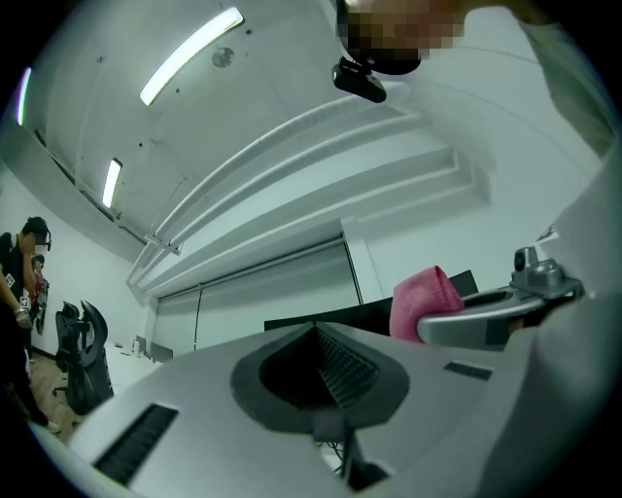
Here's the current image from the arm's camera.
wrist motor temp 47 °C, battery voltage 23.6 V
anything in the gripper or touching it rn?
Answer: Yes, a pinkish-red cloth is against the gripper finger on the right.
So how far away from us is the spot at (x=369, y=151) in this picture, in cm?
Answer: In camera coordinates, the spot at (x=369, y=151) has a depth of 92.0 cm.
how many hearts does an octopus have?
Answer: An octopus has three hearts.
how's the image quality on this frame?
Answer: It's a strongly distorted fisheye view with dark corners and a greenish tint, lit by bright ceiling lights, and the faces are blurred out.
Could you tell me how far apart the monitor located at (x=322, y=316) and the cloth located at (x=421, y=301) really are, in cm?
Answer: distance from the monitor located at (x=322, y=316) to the cloth located at (x=421, y=301) is roughly 29.3 cm
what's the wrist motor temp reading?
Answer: 47 °C
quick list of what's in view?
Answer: Gripper parts, a pinkish-red cloth, dark monitors, an office chair, several people, ceiling lights, pipes and window blinds.
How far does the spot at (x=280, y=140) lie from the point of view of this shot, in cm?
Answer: The spot at (x=280, y=140) is at a depth of 65.0 cm.
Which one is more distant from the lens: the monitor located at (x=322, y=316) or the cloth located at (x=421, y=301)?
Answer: Measured from the camera, the farther of the monitor located at (x=322, y=316) and the cloth located at (x=421, y=301) is the monitor.
